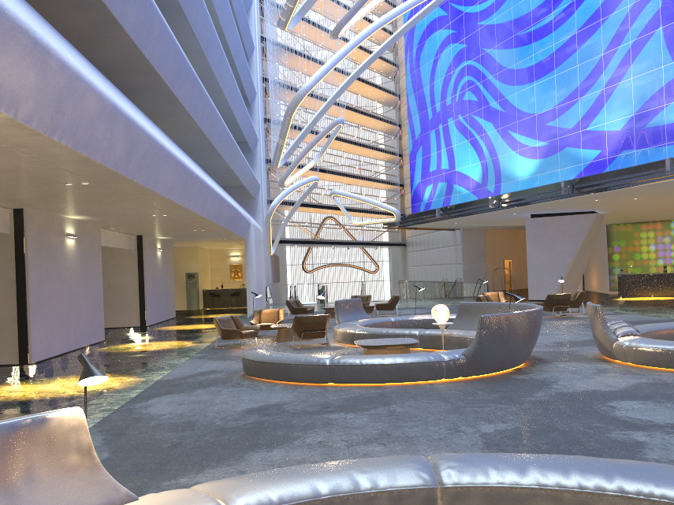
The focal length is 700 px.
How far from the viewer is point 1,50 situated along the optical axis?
21.1 ft

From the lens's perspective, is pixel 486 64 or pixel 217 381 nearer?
pixel 217 381

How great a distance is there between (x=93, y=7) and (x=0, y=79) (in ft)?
22.4

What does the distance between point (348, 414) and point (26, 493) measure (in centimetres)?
505

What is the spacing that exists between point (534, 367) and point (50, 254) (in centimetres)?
1141

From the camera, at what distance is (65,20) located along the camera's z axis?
1326 centimetres

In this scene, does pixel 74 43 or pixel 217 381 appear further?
pixel 74 43

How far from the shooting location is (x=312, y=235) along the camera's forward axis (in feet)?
158

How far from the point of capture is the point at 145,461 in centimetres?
665

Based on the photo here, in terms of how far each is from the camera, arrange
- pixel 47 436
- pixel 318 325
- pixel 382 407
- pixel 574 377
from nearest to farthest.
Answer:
pixel 47 436, pixel 382 407, pixel 574 377, pixel 318 325

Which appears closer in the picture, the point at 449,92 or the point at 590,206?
the point at 590,206

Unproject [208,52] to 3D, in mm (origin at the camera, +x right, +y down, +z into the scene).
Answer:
(-3982, -6200, 21722)

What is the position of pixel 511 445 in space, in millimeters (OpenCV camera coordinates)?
(1677, 1860, 6712)

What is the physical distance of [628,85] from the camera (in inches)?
975

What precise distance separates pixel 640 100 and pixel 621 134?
1.38 m

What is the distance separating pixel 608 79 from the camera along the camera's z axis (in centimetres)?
2572

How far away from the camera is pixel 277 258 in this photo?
5461 centimetres

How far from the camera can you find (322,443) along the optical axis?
7091mm

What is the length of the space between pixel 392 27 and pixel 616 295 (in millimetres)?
34775

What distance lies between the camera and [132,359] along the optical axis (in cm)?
1539

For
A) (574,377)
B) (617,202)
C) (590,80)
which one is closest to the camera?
(574,377)

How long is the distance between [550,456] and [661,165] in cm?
1904

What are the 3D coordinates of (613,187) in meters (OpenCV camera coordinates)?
(9.63, -2.25, 24.48)
